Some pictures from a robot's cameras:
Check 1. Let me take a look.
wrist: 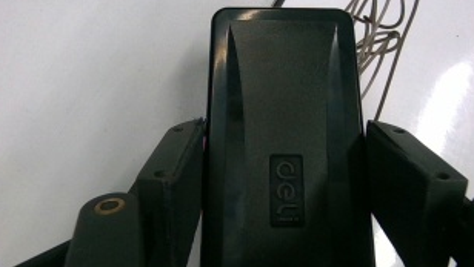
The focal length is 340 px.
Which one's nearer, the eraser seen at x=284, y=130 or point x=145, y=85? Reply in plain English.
Of the two, the eraser seen at x=284, y=130 and point x=145, y=85, the one nearest the camera is the eraser seen at x=284, y=130.

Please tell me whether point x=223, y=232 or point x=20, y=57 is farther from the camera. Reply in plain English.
Of the two, point x=223, y=232 and point x=20, y=57, the farther is point x=20, y=57.

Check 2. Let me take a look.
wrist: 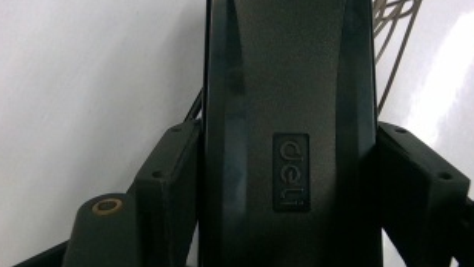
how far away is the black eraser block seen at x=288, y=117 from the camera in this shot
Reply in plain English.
The camera is separated from the black eraser block seen at x=288, y=117 by 8 cm.

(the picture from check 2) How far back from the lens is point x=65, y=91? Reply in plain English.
The camera is separated from point x=65, y=91 by 13 cm.

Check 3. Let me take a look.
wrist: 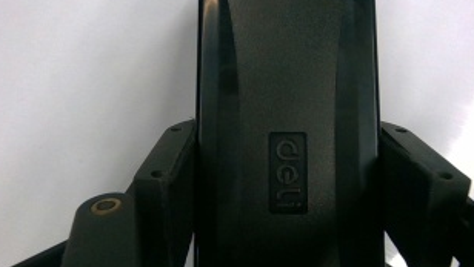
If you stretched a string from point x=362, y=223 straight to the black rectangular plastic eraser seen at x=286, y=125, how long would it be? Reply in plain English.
The estimated distance from the black rectangular plastic eraser seen at x=286, y=125 to point x=362, y=223 is 3 cm.

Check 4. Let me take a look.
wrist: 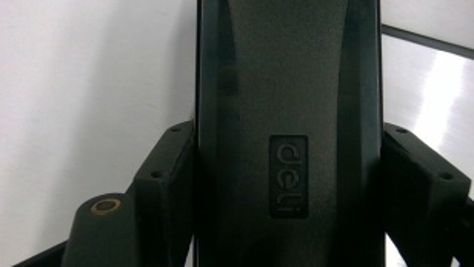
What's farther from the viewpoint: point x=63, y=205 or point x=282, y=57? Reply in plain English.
In this photo, of point x=63, y=205 and point x=282, y=57, the more distant one is point x=63, y=205.

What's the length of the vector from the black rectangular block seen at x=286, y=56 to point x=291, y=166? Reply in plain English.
Measured point to point, the black rectangular block seen at x=286, y=56 and point x=291, y=166 are 3 cm apart.

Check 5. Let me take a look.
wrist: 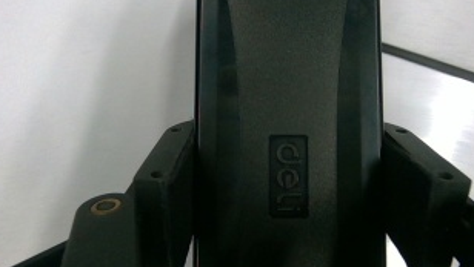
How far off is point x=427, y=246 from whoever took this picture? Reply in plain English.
The distance between the lens and point x=427, y=246 is 7 cm.

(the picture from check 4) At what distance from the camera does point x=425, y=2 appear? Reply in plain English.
Point x=425, y=2 lies at roughly 12 cm from the camera.

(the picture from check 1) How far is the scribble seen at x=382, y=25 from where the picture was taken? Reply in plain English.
The z-distance from the camera to the scribble seen at x=382, y=25 is 15 cm.

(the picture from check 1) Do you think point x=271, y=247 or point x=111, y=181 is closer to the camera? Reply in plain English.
Between point x=111, y=181 and point x=271, y=247, the nearer to the camera turns out to be point x=271, y=247.

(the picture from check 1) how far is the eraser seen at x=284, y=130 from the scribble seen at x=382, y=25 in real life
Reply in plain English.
The distance of the scribble seen at x=382, y=25 from the eraser seen at x=284, y=130 is about 10 cm.

